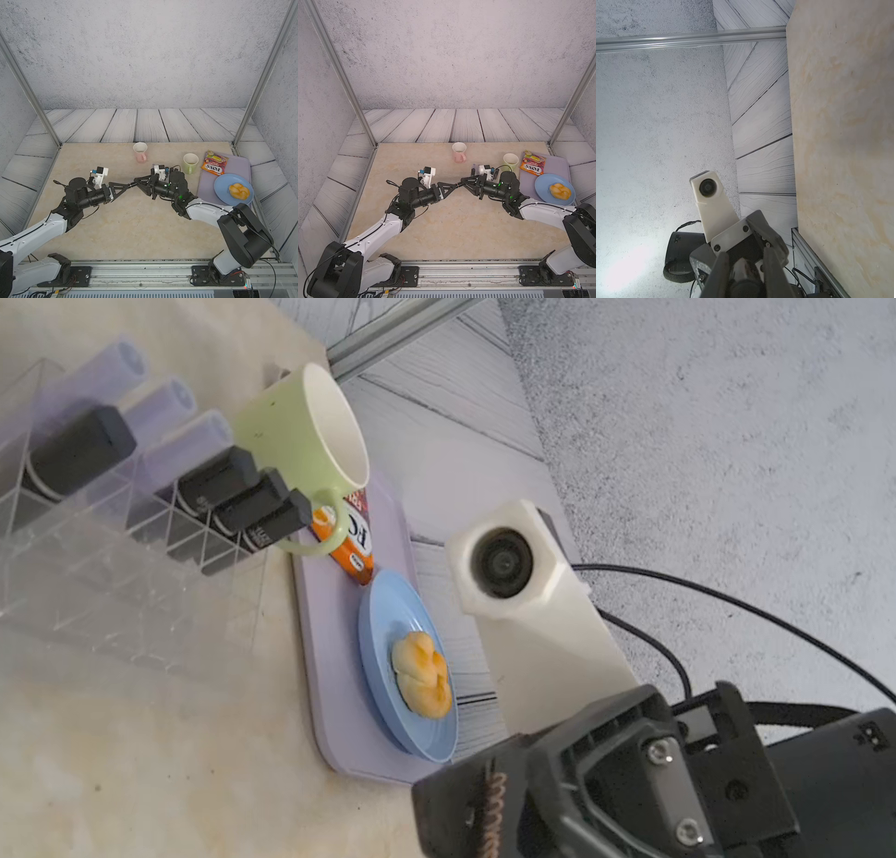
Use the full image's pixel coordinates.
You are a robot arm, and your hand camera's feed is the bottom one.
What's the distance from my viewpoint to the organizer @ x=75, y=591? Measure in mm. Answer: roughly 303 mm
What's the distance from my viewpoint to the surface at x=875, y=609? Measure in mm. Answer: roughly 700 mm
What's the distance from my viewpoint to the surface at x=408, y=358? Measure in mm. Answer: roughly 837 mm
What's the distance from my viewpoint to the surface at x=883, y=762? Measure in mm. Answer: roughly 209 mm
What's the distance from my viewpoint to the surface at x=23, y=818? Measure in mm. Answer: roughly 236 mm
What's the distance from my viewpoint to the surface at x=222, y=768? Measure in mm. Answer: roughly 360 mm
